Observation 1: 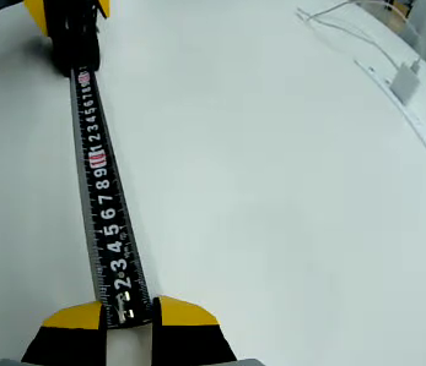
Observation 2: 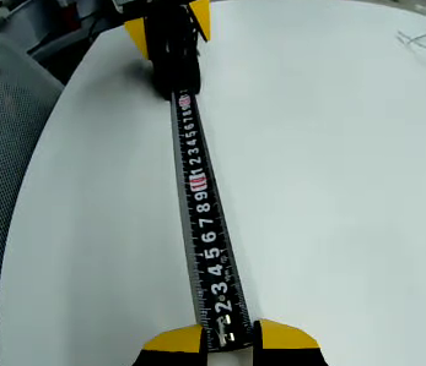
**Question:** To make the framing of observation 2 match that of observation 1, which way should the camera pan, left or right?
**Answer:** right

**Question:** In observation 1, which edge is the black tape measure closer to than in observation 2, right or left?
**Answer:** left

